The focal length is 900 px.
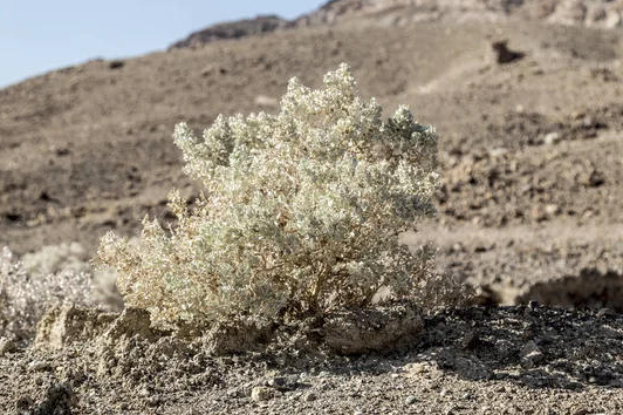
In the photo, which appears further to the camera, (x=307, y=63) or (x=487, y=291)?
(x=307, y=63)

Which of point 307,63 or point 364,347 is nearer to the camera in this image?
point 364,347

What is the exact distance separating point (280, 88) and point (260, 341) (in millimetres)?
30155

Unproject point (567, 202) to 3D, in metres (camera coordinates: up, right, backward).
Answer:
(0.11, 5.19, -18.29)

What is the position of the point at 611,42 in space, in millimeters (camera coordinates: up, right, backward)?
(7435, 13573, -40679)

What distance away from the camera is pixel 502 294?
1366cm

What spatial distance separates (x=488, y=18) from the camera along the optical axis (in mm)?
62399

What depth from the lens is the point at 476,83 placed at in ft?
103

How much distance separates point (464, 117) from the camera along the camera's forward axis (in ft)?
84.2

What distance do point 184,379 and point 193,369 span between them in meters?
0.13

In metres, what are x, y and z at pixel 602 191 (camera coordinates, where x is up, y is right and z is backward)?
(0.32, 5.95, -18.45)

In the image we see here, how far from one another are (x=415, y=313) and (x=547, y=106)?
809 inches

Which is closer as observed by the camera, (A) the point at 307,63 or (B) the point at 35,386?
(B) the point at 35,386

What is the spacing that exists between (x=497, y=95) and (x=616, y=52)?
13.4 m

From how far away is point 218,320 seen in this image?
6.46 m

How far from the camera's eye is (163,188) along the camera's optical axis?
75.8 feet

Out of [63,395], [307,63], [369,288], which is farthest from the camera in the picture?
[307,63]

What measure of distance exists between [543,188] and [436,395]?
549 inches

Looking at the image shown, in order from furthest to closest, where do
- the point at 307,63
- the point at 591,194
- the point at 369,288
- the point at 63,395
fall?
1. the point at 307,63
2. the point at 591,194
3. the point at 369,288
4. the point at 63,395

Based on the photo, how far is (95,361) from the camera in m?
6.46

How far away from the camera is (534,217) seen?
17.8 metres

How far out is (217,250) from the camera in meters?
6.15

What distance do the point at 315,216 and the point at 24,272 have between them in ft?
19.6
